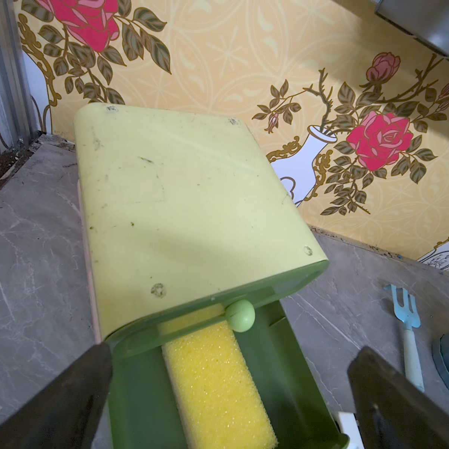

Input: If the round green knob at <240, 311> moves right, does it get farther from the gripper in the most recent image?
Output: yes
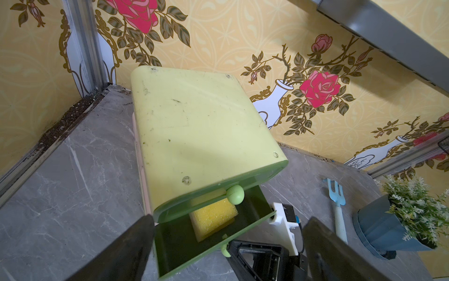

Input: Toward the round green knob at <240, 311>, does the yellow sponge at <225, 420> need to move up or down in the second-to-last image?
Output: up
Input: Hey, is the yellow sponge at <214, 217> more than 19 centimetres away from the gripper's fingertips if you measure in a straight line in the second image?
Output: no
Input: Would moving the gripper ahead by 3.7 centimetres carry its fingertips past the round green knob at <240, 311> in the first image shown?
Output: no
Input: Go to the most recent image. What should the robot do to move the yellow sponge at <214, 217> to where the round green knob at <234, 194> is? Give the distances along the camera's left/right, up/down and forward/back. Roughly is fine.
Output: right 3 centimetres, up 4 centimetres, back 1 centimetre
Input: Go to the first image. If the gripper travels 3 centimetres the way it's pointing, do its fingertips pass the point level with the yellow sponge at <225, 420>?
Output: no
